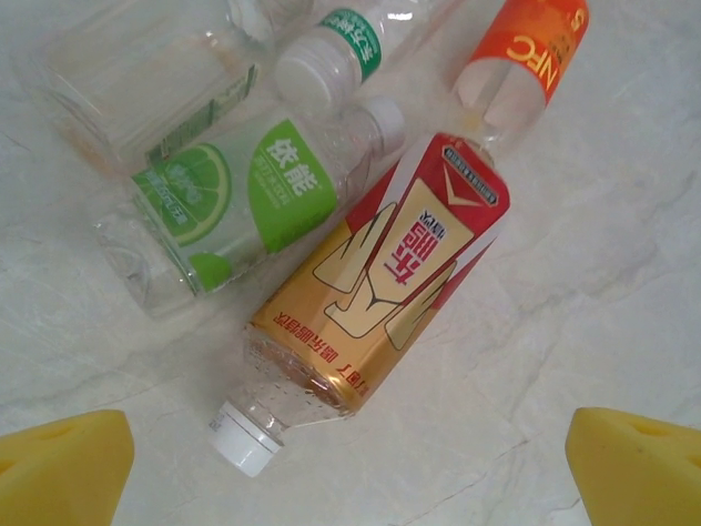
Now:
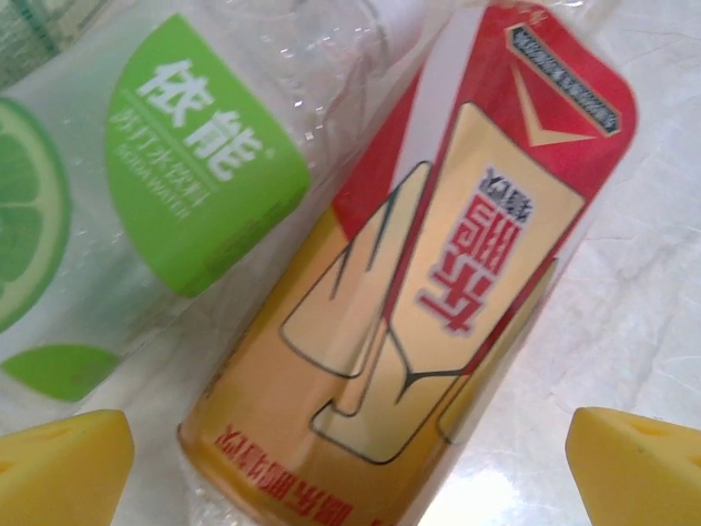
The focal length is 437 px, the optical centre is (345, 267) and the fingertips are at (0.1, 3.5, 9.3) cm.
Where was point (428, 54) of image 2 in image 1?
[404, 153]
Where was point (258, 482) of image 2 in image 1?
[295, 334]
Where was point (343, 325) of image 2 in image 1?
[345, 270]
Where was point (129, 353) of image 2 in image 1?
[235, 272]
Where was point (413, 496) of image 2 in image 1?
[369, 362]
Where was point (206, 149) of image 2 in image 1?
[292, 180]
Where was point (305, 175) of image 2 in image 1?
[334, 201]
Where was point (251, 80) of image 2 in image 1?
[316, 152]
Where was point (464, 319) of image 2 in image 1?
[404, 278]
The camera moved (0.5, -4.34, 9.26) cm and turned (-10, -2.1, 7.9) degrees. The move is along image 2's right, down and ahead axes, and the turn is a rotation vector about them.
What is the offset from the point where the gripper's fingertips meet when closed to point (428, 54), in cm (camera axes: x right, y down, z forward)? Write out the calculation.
Same point in image 1: (404, 153)
Lens distortion: small
Corrected for the turn = (404, 153) rotated by (10, 2.1, -7.9) degrees = (402, 57)
Parallax in x = 402 − 428 = -26 px
Pixels from centre = 402 − 345 = 57 px
Depth = (focal length × move right − pixels from centre × move ahead) ÷ parallax = (437 × 0.5 − 57 × 9.26) ÷ (-26) = (218.5 − 527.82) ÷ (-26) = -309.32 ÷ (-26) = 11.9 cm
Right of the camera = (x − centre x) × depth ÷ focal length = (428 − 345) × 11.9 ÷ 437 = 2.3 cm
Down from the camera = (y − centre y) × depth ÷ focal length = (54 − 267) × 11.9 ÷ 437 = -5.8 cm
Offset = (right, down, depth) − fingertips = (2.3, -5.8, 11.9) − (0.1, 3.5, 9.3) = (2.2, -9.3, 2.6) cm
If I closed now, would that point be between the fingertips? no
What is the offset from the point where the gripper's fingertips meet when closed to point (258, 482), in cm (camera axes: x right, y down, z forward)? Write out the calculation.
Same point in image 1: (295, 334)
Lens distortion: small
Corrected for the turn = (295, 334) rotated by (10, 2.1, -7.9) degrees = (316, 262)
Parallax in y = 262 − 482 = -220 px
Pixels from centre = 262 − 267 = -5 px
Depth = (focal length × move down − pixels from centre × move ahead) ÷ parallax = (437 × (-4.34) − (-5) × 9.26) ÷ (-220) = (-1896.58 − (-46.3)) ÷ (-220) = -1850.28 ÷ (-220) = 8.4 cm
Right of the camera = (x − centre x) × depth ÷ focal length = (258 − 345) × 8.4 ÷ 437 = -1.7 cm
Down from the camera = (y − centre y) × depth ÷ focal length = (482 − 267) × 8.4 ÷ 437 = 4.1 cm
Offset = (right, down, depth) − fingertips = (-1.7, 4.1, 8.4) − (0.1, 3.5, 9.3) = (-1.8, 0.6, -0.9) cm
If I closed now, would that point be between the fingertips? yes
